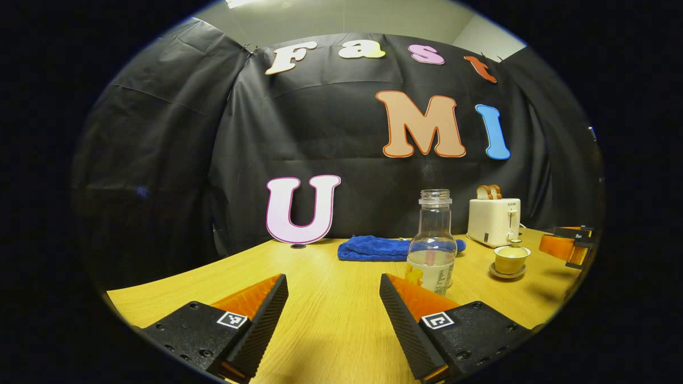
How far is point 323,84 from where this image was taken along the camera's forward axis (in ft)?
2.129

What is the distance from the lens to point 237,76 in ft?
2.240

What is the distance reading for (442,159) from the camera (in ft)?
2.000

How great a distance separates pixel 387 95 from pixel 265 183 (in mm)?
623

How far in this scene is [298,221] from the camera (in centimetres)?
66.1

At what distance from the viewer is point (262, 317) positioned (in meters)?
0.070

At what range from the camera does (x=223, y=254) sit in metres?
0.629

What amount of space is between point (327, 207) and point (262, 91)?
2.276 ft

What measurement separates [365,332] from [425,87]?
891 mm

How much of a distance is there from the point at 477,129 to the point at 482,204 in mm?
384

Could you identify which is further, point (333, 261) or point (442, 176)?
point (442, 176)

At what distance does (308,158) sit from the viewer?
26.49 inches

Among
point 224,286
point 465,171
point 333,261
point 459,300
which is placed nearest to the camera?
point 459,300

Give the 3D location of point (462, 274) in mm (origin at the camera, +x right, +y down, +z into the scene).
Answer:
(239, 178, 262)

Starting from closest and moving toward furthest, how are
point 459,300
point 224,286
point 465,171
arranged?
point 459,300
point 224,286
point 465,171

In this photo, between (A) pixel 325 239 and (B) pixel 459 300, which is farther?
(A) pixel 325 239

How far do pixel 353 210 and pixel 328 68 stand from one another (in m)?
0.730

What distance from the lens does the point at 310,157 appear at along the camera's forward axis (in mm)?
672

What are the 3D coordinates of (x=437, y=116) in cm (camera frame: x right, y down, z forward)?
(38.1, -34.4, 58.8)

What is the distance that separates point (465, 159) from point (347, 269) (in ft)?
2.083

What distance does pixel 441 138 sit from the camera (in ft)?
1.946

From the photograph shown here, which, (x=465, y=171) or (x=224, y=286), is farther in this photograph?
(x=465, y=171)

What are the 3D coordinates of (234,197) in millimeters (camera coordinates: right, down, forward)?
(-436, 21, 648)
